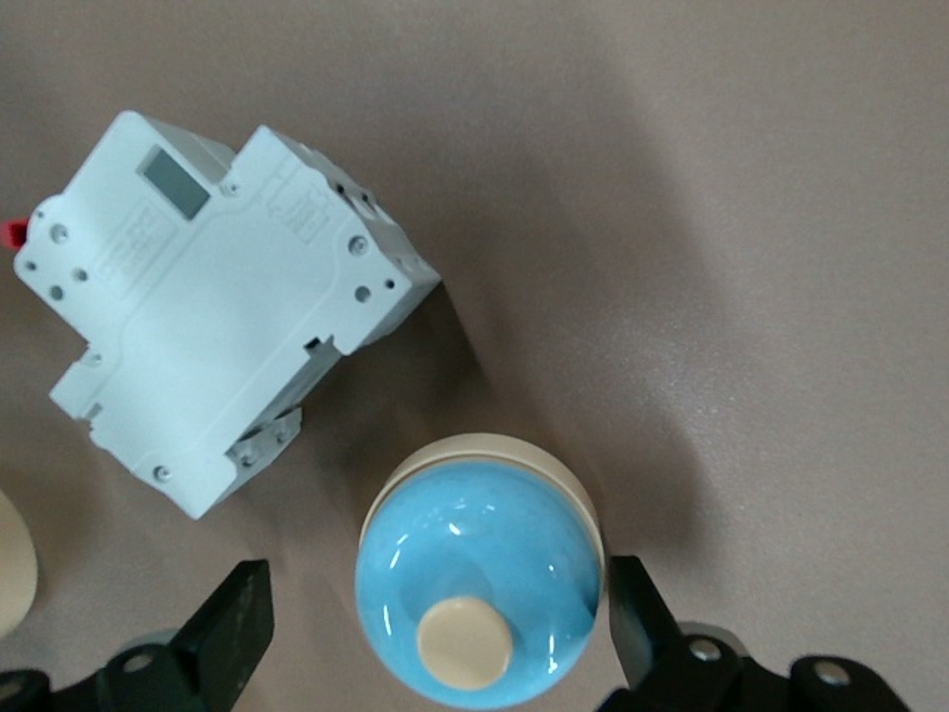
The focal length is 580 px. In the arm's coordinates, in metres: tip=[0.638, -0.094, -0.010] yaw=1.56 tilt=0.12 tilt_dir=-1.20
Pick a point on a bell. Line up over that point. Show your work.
Bell: at (481, 588)
Going straight down, the gripper lands at: (440, 567)
Gap right in the picture: about 0.016 m
Gap up in the picture: about 0.019 m (measured in the arm's xy plane; from this camera angle, the point appears below the landing spot)
Picture right, in the arm's axes = (cos(yaw), sin(yaw)) = (cos(1.56), sin(1.56)) = (0.011, 1.000)
Picture up, in the arm's axes = (-sin(yaw), cos(yaw)) = (-1.000, 0.011)
Move = gap right * picture right + gap up * picture up = 0.016 * (0.011, 1.000) + 0.019 * (-1.000, 0.011) = (-0.019, 0.016) m
Target = tip + move = (0.638, -0.094) + (-0.019, 0.016) = (0.619, -0.078) m
Length of the move = sqrt((-0.019)^2 + 0.016^2) = 0.025 m
Already lined up (within 0.02 m)? 0.025 >= 0.02, so no
